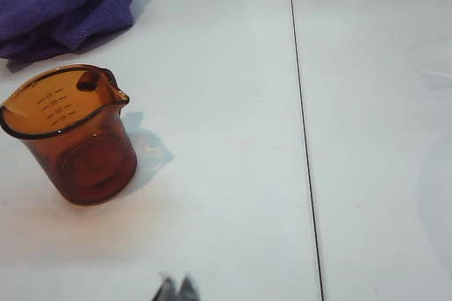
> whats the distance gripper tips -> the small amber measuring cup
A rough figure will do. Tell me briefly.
roughly 12 centimetres
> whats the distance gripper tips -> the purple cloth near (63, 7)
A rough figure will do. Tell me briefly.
roughly 31 centimetres
